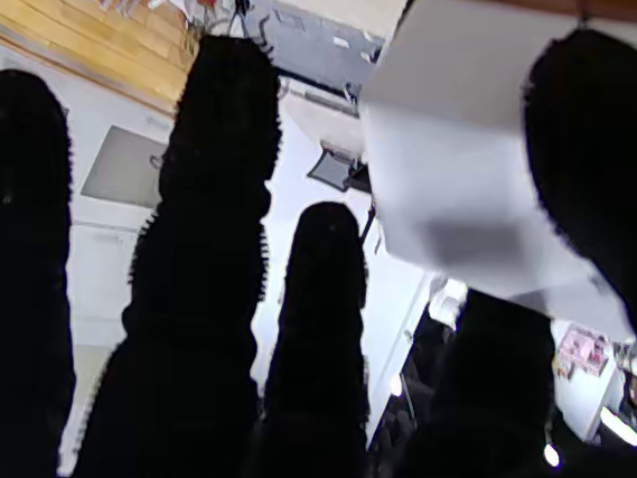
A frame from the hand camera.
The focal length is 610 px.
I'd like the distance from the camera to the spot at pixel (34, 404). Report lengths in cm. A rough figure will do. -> about 7 cm
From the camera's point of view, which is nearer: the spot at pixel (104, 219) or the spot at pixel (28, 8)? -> the spot at pixel (28, 8)
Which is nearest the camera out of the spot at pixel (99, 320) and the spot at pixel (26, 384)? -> the spot at pixel (26, 384)
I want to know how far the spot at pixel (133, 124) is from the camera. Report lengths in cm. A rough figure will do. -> about 96 cm
